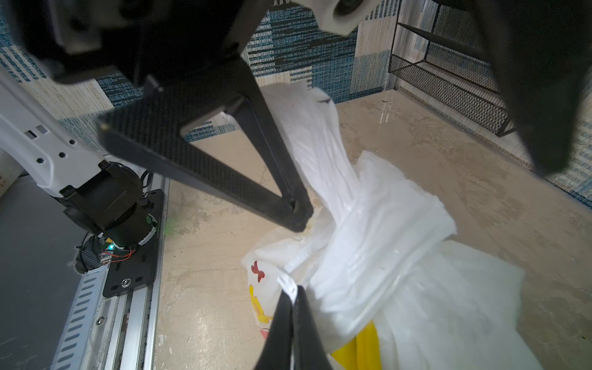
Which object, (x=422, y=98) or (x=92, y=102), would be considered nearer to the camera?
(x=92, y=102)

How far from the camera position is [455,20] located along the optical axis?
1.653 ft

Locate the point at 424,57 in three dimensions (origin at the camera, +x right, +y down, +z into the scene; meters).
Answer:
(0.380, -0.339, 0.598)

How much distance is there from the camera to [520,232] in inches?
13.47

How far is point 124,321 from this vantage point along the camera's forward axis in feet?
0.992

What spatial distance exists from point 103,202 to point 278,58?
50.3cm

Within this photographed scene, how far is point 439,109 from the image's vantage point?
588 millimetres

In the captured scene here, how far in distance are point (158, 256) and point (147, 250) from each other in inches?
0.90

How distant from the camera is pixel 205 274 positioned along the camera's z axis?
33.7 centimetres

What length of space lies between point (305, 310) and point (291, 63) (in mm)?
635

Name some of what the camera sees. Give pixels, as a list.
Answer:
- handle strip (316, 153)
- plastic bag (432, 304)
- knot (378, 230)

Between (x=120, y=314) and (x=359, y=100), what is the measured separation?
72.9 centimetres

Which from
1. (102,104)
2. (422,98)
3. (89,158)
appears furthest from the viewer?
(422,98)

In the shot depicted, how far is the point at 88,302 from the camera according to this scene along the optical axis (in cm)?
32.2

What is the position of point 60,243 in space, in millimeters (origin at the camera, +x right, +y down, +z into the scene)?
(-440, 107, 393)

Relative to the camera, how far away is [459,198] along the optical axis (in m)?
0.392

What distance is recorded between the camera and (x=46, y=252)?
38.3 centimetres

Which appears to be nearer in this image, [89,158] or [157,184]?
[89,158]
